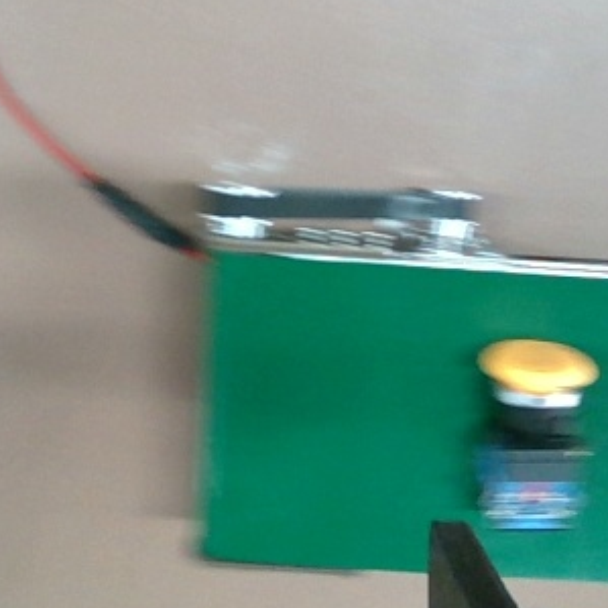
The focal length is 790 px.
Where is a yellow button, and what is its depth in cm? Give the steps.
Location: (521, 367)
Edge pixels: (480, 367), (596, 367)
Apparent size = 596 − 480 = 116 px
Physical size ≈ 5.1 cm
Depth = focal length × physical size / apparent size = 790 × 5.1 / 116 = 34.7 cm
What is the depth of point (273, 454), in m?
0.36
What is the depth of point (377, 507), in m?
0.36
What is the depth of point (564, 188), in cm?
39.9
